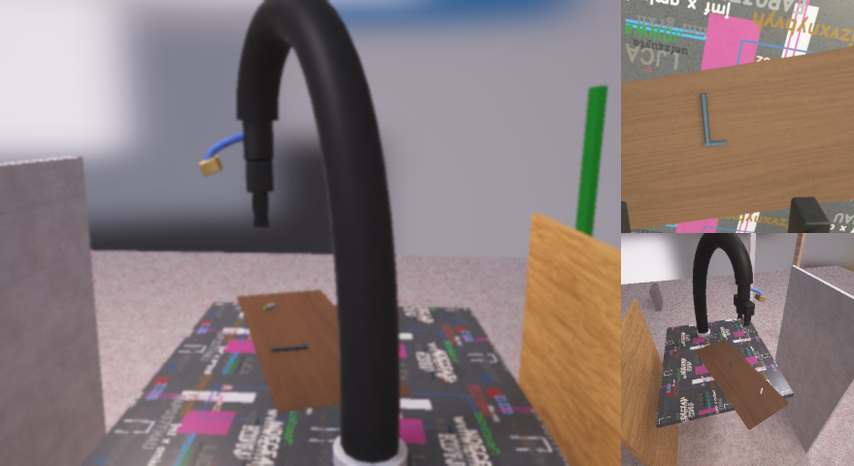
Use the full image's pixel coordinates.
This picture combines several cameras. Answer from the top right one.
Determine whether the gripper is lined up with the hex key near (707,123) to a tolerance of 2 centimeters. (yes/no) no
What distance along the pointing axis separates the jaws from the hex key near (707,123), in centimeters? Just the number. 23.5
